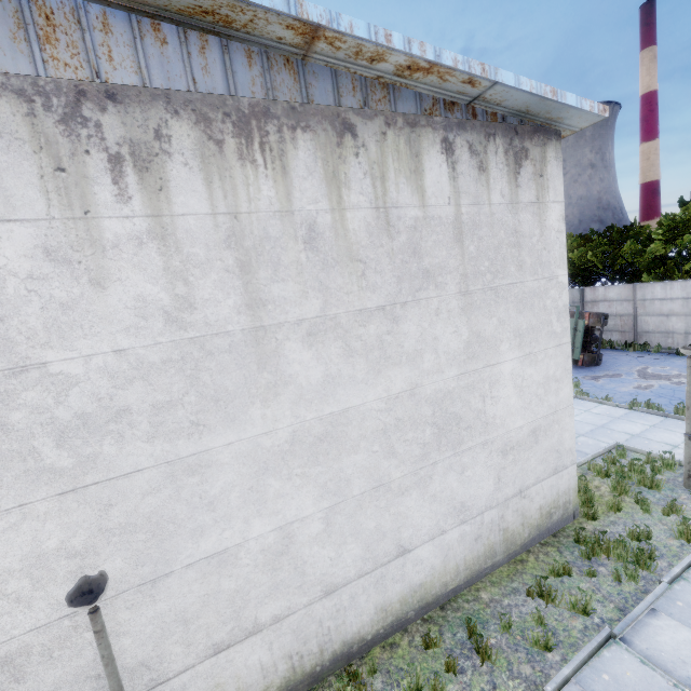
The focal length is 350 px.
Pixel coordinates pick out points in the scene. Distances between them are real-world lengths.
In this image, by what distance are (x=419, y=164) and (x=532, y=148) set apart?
258cm

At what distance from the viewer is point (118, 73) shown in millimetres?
3549

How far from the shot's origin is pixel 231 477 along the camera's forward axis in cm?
434

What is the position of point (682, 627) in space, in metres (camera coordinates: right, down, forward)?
(4.98, 4.17, 5.10)

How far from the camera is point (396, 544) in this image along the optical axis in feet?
18.1

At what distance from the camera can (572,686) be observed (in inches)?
182

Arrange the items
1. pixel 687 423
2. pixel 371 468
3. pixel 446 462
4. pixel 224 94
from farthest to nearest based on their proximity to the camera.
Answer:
1. pixel 687 423
2. pixel 446 462
3. pixel 371 468
4. pixel 224 94

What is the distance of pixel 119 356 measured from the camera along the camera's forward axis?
3734 millimetres

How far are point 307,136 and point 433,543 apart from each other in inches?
257

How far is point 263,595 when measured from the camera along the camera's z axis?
15.2 feet

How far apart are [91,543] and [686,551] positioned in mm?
9597

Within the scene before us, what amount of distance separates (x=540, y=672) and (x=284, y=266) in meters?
6.61

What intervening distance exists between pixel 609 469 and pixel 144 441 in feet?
34.1

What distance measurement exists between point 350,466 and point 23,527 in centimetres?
368

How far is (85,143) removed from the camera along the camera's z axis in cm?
348

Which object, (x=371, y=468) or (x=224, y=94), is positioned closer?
(x=224, y=94)

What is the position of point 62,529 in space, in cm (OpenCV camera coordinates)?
(-298, 193, 363)

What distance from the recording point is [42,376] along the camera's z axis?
3.47 metres

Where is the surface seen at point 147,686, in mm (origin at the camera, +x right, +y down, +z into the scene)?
(-2350, 4040, 4098)

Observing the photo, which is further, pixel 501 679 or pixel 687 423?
pixel 687 423

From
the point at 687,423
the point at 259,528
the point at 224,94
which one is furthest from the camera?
the point at 687,423

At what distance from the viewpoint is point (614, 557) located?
21.3ft

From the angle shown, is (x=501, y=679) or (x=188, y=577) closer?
(x=188, y=577)
